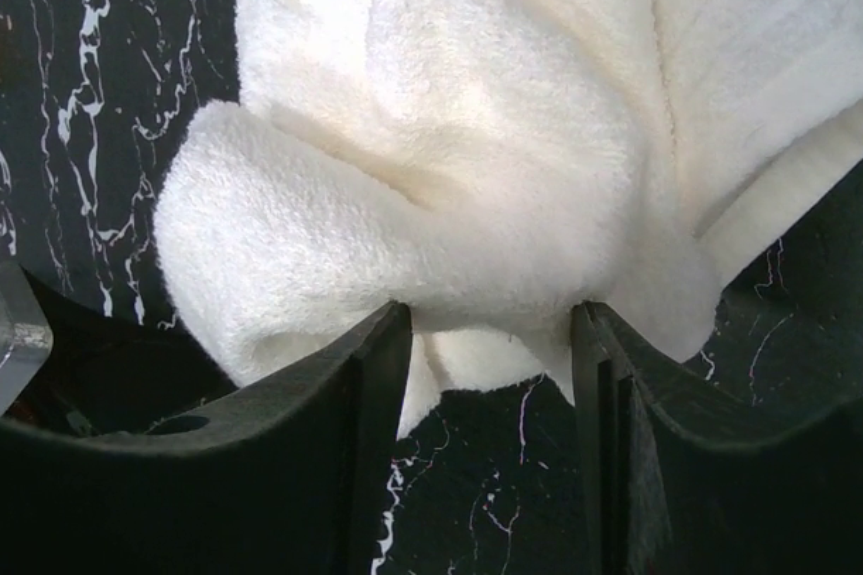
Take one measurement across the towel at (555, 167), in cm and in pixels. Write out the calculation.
Real size ≈ 18.5 cm
Edge pixels: (170, 167), (850, 167)
Size in pixels = 850 - 170 = 680 px
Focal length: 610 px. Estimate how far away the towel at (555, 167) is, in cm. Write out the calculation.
Depth = focal length * real size / size in pixels = 610 * 18.5 / 680 = 16.6 cm
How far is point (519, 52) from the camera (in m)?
0.151
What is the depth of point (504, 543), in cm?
27.3
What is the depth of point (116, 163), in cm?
33.1
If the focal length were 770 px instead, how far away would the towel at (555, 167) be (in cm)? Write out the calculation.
Depth = focal length * real size / size in pixels = 770 * 18.5 / 680 = 20.9 cm
